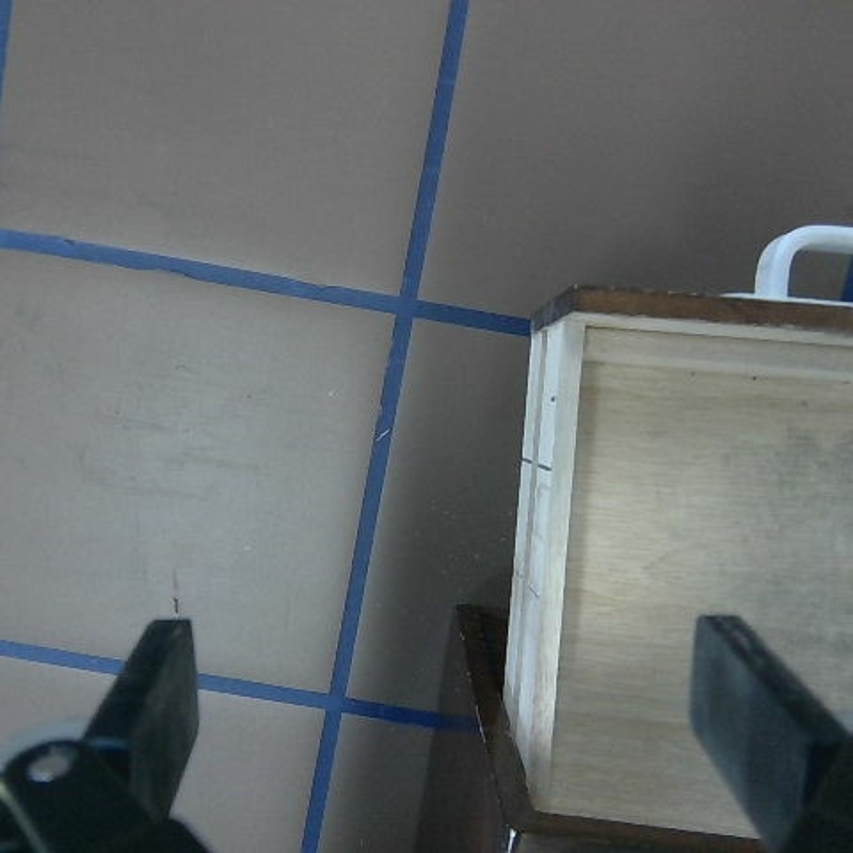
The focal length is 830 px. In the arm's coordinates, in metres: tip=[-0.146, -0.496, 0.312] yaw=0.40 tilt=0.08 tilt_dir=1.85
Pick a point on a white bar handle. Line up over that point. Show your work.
White bar handle: at (825, 239)
Where the gripper would land: (412, 421)
Offset right in the image ~ 0.178 m
Offset up in the image ~ 0.090 m
Image right, in the arm's axes = (cos(yaw), sin(yaw)) = (cos(0.40), sin(0.40)) = (0.921, 0.389)
Image up, in the arm's axes = (-sin(yaw), cos(yaw)) = (-0.389, 0.921)
Move = offset right * image right + offset up * image up = 0.178 * (0.921, 0.389) + 0.090 * (-0.389, 0.921) = (0.129, 0.152) m
Target = tip + move = (-0.146, -0.496) + (0.129, 0.152) = (-0.017, -0.344) m
Length of the move = sqrt(0.129**2 + 0.152**2) = 0.199 m
Already lined up (within 0.02 m)? 0.199 >= 0.02, so no
